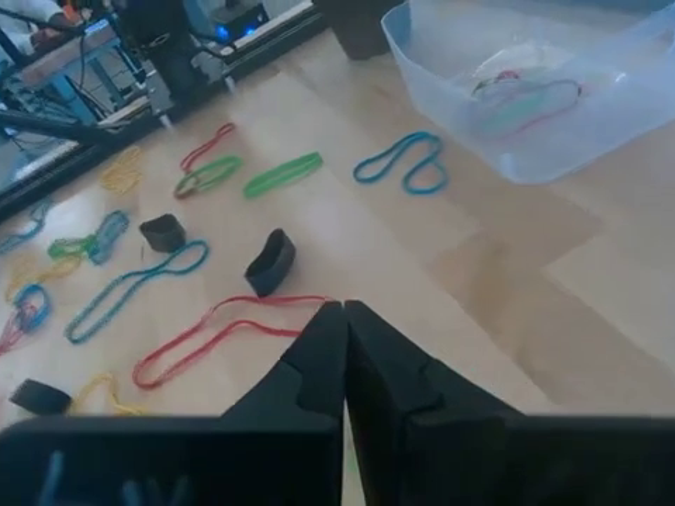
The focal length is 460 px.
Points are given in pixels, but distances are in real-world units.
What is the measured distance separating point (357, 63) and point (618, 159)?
1.112 feet

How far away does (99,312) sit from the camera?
38.3 cm

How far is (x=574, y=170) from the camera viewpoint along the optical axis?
306 millimetres

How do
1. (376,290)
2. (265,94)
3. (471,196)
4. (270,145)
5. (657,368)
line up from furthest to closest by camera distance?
(265,94), (270,145), (471,196), (376,290), (657,368)

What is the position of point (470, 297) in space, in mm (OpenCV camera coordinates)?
(75, 25, 266)

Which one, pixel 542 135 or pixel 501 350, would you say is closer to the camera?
pixel 501 350

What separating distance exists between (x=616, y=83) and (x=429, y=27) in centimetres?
25.6

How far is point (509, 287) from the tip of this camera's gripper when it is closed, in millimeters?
179

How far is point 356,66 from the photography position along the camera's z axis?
0.547 meters

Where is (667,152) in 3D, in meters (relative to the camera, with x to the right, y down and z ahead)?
(0.198, -0.061, 0.290)

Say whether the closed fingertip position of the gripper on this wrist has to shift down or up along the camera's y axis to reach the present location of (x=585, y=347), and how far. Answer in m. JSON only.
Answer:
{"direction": "down", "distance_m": 0.027}

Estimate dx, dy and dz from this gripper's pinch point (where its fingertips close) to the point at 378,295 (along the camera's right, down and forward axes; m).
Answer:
(0.024, 0.009, 0.180)

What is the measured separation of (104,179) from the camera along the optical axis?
1.956 ft

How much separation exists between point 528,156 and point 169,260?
30.0 cm

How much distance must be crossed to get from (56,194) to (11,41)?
60.35 inches

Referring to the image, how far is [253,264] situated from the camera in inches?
12.80

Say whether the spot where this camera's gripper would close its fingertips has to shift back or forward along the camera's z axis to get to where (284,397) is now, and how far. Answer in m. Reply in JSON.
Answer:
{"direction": "back", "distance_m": 0.047}

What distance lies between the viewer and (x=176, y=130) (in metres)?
0.621

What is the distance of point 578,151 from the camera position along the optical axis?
31.2 centimetres

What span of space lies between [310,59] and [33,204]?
17.81 inches

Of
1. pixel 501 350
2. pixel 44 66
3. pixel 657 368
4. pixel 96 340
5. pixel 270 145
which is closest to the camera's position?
pixel 657 368

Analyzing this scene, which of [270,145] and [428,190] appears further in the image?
[270,145]

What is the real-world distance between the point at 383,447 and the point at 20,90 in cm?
216.2

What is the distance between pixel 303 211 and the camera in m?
0.380

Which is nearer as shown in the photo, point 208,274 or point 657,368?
point 657,368

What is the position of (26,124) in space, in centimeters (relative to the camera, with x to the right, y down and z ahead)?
(-42.0, -17.4, 57.5)

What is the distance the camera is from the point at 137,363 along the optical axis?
0.323 meters
